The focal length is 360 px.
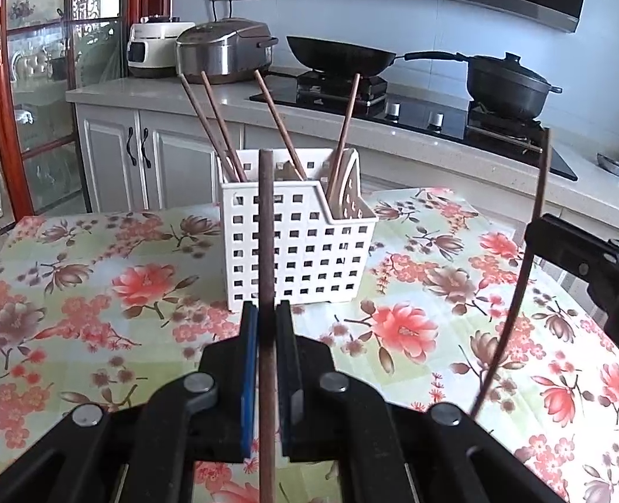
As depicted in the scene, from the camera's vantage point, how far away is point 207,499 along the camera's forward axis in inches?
8.16

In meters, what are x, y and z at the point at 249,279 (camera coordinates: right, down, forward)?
(-0.058, 0.027, 0.347)

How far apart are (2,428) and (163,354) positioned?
176mm

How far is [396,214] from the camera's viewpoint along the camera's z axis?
59.1 centimetres

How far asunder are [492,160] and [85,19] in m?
1.58

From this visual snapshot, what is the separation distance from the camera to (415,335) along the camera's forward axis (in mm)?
369

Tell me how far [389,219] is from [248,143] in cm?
43.1

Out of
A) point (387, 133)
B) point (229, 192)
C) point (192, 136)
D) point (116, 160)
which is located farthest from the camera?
point (116, 160)

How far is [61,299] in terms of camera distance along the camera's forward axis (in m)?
0.34

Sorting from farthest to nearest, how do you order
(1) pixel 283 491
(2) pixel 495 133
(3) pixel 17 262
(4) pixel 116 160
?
(4) pixel 116 160
(2) pixel 495 133
(3) pixel 17 262
(1) pixel 283 491

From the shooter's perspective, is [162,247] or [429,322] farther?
[162,247]

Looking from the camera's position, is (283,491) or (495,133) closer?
(283,491)

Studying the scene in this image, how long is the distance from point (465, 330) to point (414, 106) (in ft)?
2.52

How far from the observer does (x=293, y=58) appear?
4.047 feet

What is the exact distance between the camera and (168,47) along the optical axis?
3.594 ft

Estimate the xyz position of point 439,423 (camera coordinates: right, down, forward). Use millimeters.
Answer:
(28, 36, 67)

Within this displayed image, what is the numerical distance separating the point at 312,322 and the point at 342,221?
112 millimetres

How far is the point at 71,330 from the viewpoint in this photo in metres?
0.31

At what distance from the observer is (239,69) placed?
105.2cm

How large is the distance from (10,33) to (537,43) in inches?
72.49

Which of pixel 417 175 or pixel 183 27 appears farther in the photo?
pixel 183 27

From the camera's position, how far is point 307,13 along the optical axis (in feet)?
3.67

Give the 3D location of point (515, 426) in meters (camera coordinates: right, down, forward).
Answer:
(0.198, 0.167, 0.273)
